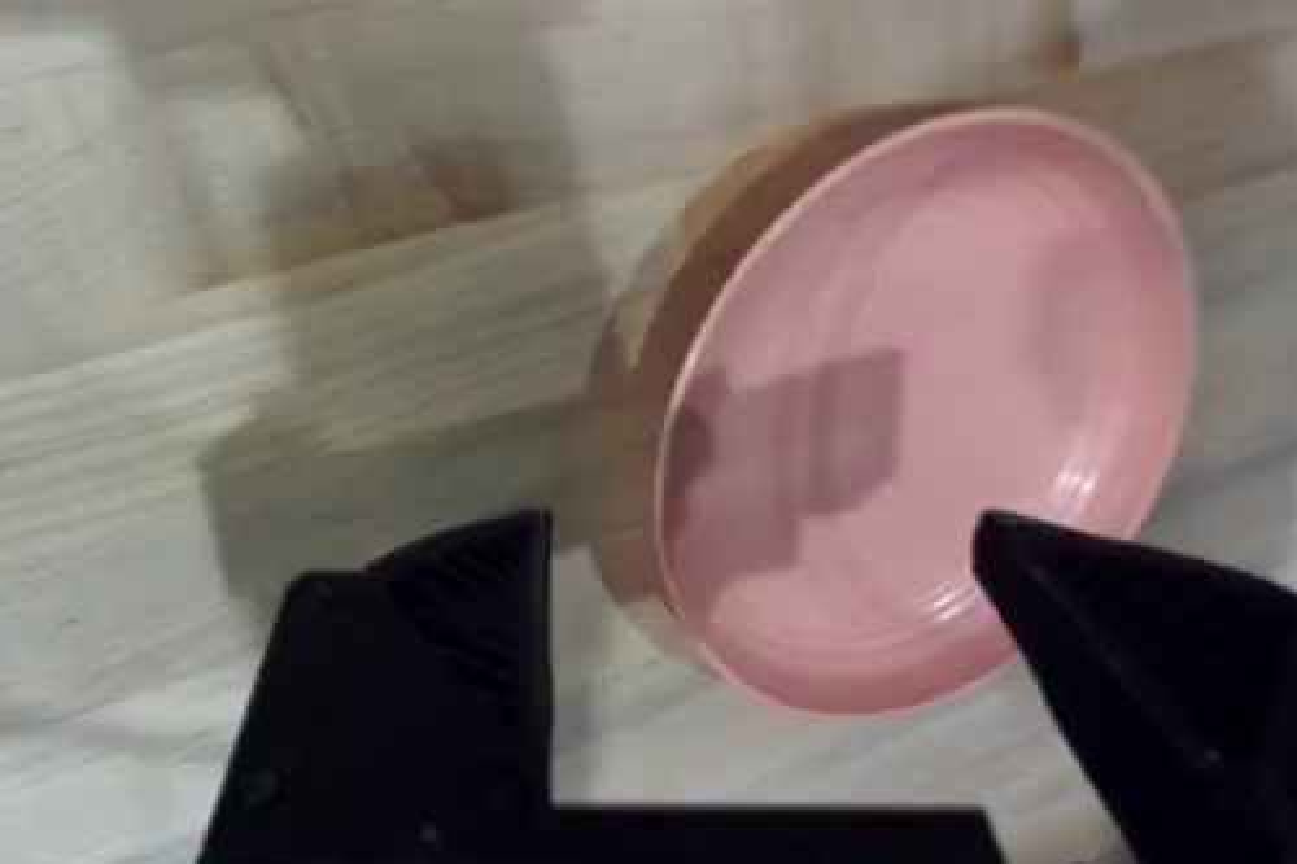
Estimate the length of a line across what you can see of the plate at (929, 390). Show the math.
True size ≈ 17.4 cm
Edge pixels: (696, 640), (1150, 177)
Size in pixels = √((1150 − 696)² + (640 − 177)²) = 648 px
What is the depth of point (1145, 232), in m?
0.266
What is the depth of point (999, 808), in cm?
36.1
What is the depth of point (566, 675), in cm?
27.4
